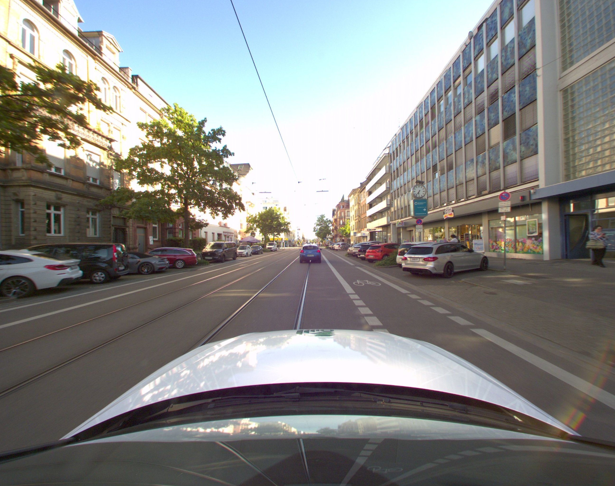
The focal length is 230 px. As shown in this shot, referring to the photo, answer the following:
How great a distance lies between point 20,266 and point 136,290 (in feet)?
11.1

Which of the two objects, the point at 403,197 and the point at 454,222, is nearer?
the point at 454,222

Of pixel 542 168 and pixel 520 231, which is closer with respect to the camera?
pixel 542 168

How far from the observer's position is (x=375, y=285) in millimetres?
8126

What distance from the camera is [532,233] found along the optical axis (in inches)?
534

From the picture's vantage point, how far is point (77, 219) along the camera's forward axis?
52.5ft

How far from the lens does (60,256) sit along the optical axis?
9010 mm

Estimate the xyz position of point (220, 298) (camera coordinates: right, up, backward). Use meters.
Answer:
(-2.49, -1.56, -6.70)

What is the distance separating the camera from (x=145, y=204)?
14.7m

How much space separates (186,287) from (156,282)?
8.67 ft

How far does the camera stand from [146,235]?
24526 mm

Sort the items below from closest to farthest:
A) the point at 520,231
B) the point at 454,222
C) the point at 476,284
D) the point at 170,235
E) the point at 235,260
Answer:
the point at 476,284, the point at 520,231, the point at 454,222, the point at 235,260, the point at 170,235

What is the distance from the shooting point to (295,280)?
31.7ft

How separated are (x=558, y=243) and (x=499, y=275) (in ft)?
22.6

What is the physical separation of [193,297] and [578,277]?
41.8 feet

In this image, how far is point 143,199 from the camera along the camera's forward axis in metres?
15.2

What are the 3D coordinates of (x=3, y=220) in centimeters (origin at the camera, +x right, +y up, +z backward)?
(-1717, 125, -1338)

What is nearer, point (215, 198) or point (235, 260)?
point (215, 198)

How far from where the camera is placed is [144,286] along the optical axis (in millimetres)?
9229

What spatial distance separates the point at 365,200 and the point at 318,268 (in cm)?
4375

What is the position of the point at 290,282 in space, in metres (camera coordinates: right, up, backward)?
(-0.66, -1.53, -9.19)

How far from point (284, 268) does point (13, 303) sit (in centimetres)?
1034

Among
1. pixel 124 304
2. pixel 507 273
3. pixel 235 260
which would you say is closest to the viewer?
pixel 124 304
